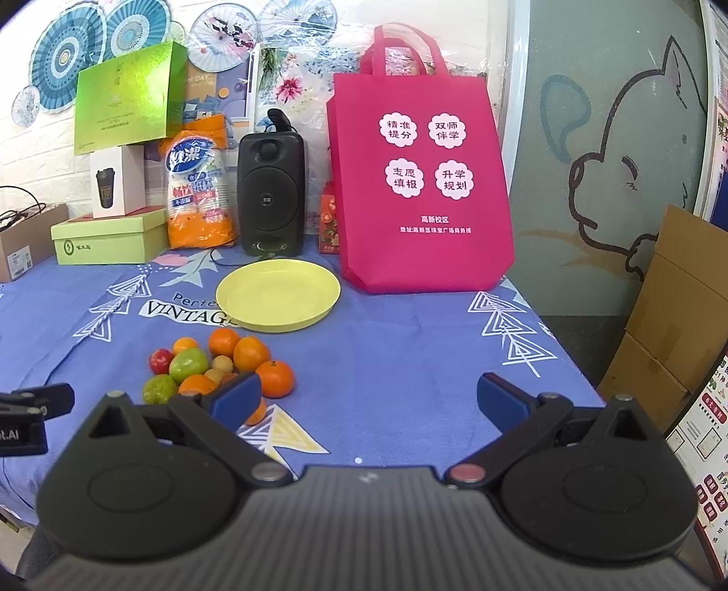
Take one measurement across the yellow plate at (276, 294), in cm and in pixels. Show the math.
Actual size ~ 18.2 cm
Edges: (216, 295), (339, 295)
Apparent size = 339 - 216 = 123 px
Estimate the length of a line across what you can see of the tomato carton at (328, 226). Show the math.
Actual size ~ 13.5 cm
Edges: (328, 182), (328, 253)
Apparent size = 253 - 182 = 71 px
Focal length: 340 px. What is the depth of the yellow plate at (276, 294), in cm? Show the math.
Depth = focal length * actual size / apparent size = 340 * 18.2 / 123 = 50.3 cm
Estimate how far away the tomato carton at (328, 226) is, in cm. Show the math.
Depth = focal length * actual size / apparent size = 340 * 13.5 / 71 = 64.6 cm
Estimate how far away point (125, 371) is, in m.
0.315
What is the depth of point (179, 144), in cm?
55.3
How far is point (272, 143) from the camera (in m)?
0.541
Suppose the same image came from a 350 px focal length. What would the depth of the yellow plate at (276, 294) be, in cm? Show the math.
Depth = focal length * actual size / apparent size = 350 * 18.2 / 123 = 51.8 cm
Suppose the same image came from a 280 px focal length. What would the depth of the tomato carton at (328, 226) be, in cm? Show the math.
Depth = focal length * actual size / apparent size = 280 * 13.5 / 71 = 53.2 cm
